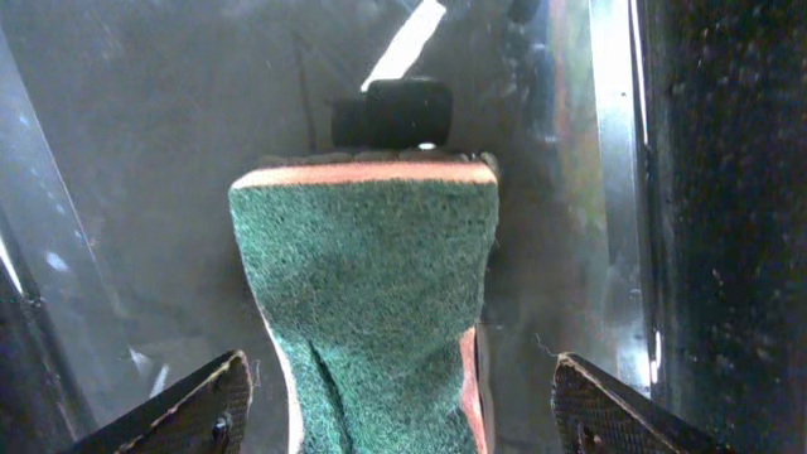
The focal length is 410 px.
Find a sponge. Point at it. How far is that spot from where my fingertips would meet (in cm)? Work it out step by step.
Where the fingertips would meet: pixel (398, 375), depth ≈ 9.5 cm
Sponge: pixel (367, 290), depth ≈ 8.5 cm
Forward = object depth - fingertip depth = 8.5 - 9.5 = -1.0 cm
Right of the fingertips ≈ -0.6 cm
Down from the fingertips ≈ -2.1 cm
Distance = √(forward² + right² + down²) = √((-1.0)² + (-0.6)² + (-2.1)²) = 2.4 cm
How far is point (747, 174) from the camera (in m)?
0.083
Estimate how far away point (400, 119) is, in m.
0.104
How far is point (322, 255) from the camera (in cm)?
8.4
